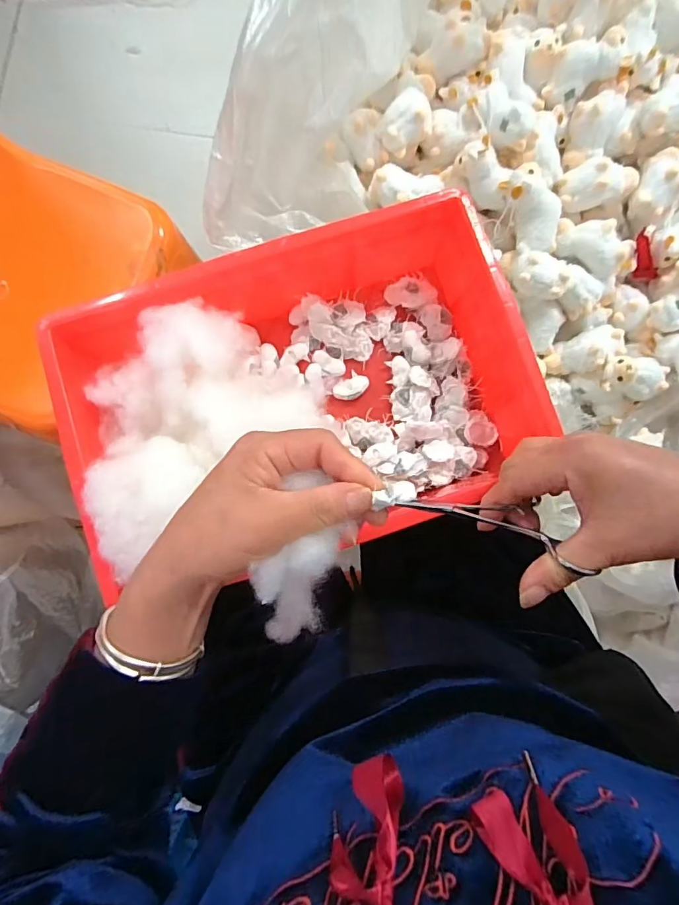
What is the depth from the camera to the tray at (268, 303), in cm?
40.1
